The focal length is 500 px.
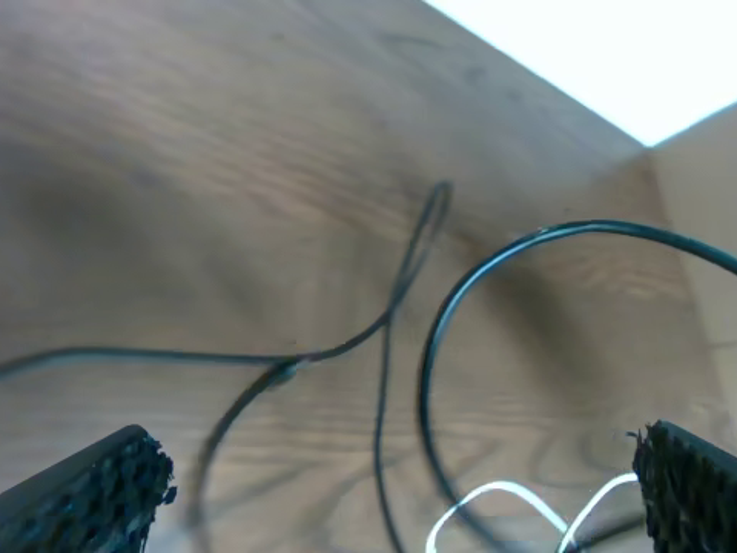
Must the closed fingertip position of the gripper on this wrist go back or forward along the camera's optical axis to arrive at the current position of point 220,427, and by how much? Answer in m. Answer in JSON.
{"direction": "forward", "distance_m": 0.211}

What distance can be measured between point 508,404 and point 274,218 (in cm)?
27.8

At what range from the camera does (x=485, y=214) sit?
0.54 metres

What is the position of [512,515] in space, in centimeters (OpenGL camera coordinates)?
(12.6, -20.9, -42.7)

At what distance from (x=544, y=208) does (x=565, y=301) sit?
4.91 inches

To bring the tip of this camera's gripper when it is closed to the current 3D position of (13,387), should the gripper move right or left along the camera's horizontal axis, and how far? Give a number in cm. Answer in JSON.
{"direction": "left", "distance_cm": 17.9}

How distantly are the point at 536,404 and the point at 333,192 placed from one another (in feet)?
0.95

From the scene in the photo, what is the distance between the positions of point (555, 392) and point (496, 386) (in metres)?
0.09

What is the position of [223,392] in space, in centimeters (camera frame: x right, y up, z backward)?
(-8.9, -7.2, -31.4)

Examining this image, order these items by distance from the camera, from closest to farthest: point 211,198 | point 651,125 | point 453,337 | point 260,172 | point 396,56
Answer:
point 211,198 → point 260,172 → point 453,337 → point 396,56 → point 651,125

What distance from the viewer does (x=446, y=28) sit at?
615mm

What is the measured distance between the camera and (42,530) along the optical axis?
6.7 cm

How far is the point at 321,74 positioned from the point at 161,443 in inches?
13.06

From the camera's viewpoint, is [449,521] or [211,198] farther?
[449,521]

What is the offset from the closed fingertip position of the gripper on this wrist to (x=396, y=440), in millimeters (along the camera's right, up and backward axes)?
(17, -91, -284)

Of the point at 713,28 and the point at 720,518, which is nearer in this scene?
the point at 720,518

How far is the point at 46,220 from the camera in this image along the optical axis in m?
0.28

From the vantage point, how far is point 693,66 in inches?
30.40

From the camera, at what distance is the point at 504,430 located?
0.45 m

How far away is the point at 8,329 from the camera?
260 mm

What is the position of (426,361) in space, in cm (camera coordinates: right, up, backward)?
(4.9, -7.2, -42.2)

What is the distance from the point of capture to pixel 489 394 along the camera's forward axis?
45.7 cm

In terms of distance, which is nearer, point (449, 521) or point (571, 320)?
point (449, 521)

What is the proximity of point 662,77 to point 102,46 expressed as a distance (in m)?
0.82

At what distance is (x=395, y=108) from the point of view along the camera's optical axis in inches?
19.85

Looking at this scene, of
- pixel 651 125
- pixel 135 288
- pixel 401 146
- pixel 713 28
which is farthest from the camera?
pixel 651 125

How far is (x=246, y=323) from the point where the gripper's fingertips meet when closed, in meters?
0.26
